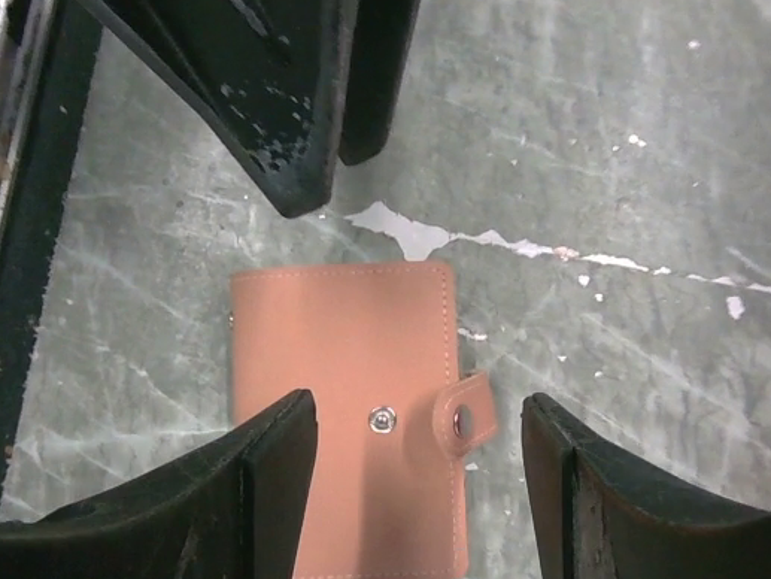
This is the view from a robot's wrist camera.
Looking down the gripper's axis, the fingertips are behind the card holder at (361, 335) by 0.041 m.
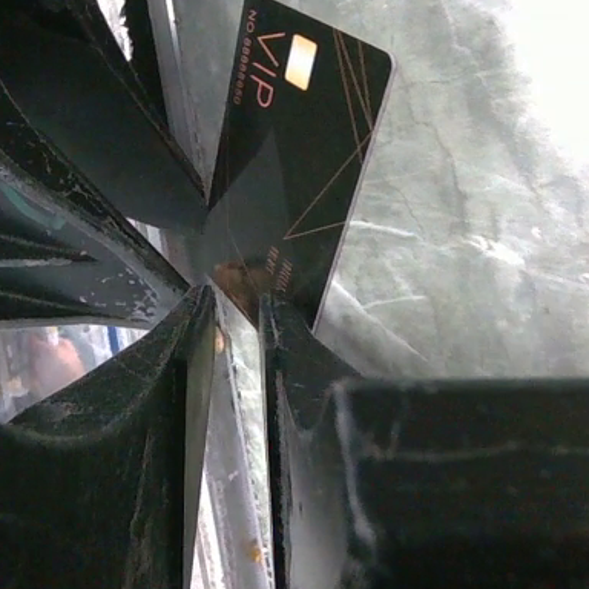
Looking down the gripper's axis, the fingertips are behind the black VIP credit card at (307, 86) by 0.031 m.
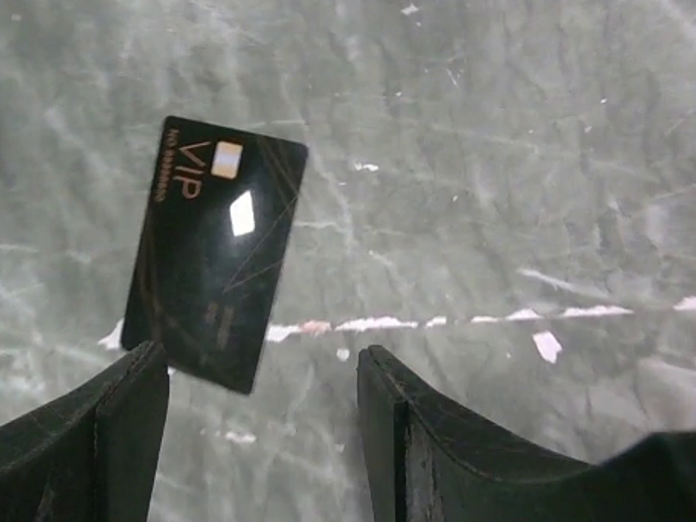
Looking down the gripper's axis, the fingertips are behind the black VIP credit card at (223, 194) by 0.068 m.
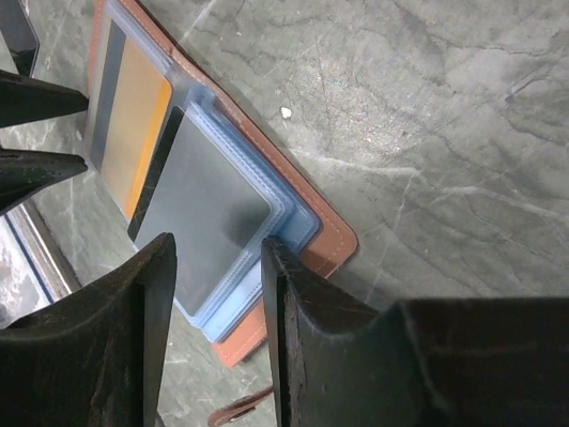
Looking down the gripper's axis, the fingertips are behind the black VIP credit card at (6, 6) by 0.209 m.
